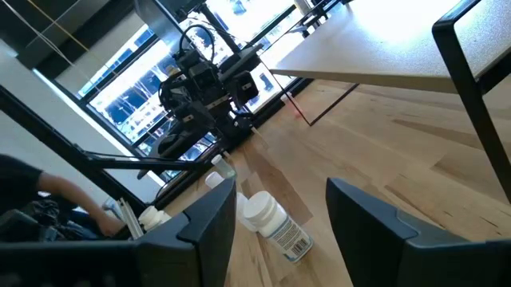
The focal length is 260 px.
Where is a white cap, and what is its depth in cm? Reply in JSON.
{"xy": [217, 159], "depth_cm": 59.7}
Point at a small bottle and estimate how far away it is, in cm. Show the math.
Position in the image: (265, 214)
Edges: (250, 198), (303, 254)
Span in pixels = sqrt((303 - 250)^2 + (254 - 198)^2) = 77 px
True span: about 9.0 cm
Distance from the camera = focal length * true span / span in pixels = 260 * 9.0 / 77 = 30.4 cm
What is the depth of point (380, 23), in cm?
27.6
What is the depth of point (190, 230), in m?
0.062
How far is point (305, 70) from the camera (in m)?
0.327
